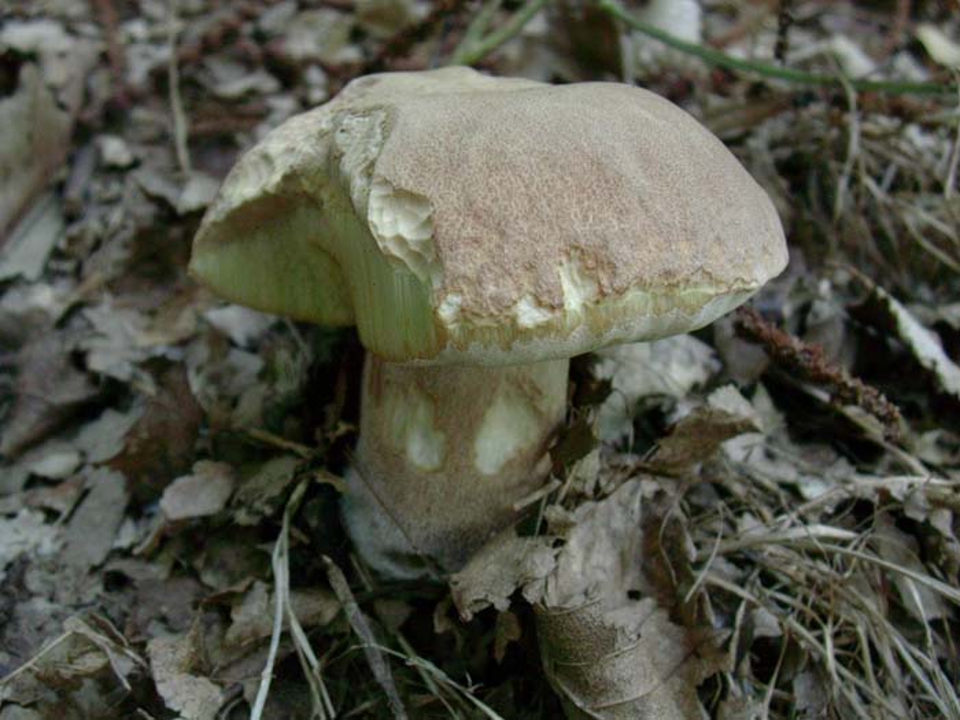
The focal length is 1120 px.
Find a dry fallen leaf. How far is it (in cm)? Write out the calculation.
Pixel: (502, 572)
Endpoints: (454, 601), (552, 545)
Span in pixels = sqrt((552 - 454)**2 + (601 - 545)**2) = 113 px
Physical span ~ 2.2 cm
Depth = focal length * physical span / span in pixels = 1120 * 2.2 / 113 = 21.8 cm
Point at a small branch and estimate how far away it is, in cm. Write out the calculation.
Pixel: (816, 368)
Endpoints: (737, 316), (900, 424)
Span in pixels = sqrt((900 - 737)**2 + (424 - 316)**2) = 196 px
Physical span ~ 4.5 cm
Depth = focal length * physical span / span in pixels = 1120 * 4.5 / 196 = 25.7 cm
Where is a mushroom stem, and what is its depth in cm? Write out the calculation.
Pixel: (447, 458)
Endpoints: (360, 552), (557, 360)
Span in pixels = sqrt((557 - 360)**2 + (552 - 360)**2) = 275 px
Physical span ~ 5.7 cm
Depth = focal length * physical span / span in pixels = 1120 * 5.7 / 275 = 23.2 cm
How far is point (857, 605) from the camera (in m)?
0.229
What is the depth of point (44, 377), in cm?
28.8
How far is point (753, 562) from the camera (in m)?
0.241
